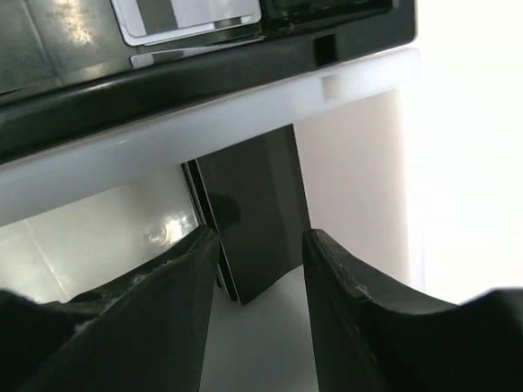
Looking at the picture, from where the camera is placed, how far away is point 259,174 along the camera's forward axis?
16.6cm

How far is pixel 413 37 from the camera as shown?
99mm

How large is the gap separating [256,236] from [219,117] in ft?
0.33

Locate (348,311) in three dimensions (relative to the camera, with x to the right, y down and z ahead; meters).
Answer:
(0.019, 0.025, 0.076)

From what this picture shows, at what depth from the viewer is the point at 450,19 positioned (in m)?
0.21

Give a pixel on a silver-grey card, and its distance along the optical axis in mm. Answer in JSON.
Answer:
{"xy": [183, 4], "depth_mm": 134}

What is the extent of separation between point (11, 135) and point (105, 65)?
7.5cm

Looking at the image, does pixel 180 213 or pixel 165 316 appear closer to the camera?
pixel 165 316

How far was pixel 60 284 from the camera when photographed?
15.0 centimetres

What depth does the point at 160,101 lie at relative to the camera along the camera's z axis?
7.5cm

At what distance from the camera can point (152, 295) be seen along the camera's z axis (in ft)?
0.24

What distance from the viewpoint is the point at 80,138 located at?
0.07 metres

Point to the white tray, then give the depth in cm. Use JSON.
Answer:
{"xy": [358, 156], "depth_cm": 13.0}

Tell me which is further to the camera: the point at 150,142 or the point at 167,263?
the point at 167,263

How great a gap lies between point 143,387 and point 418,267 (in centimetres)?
10.4

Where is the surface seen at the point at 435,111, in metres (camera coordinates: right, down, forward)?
(0.113, -0.055, 0.225)

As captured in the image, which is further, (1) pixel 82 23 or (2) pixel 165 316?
(1) pixel 82 23

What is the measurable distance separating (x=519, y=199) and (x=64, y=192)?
1.183 feet

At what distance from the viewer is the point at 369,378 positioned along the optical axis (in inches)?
2.53

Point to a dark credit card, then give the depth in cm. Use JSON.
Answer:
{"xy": [255, 201], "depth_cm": 17.0}
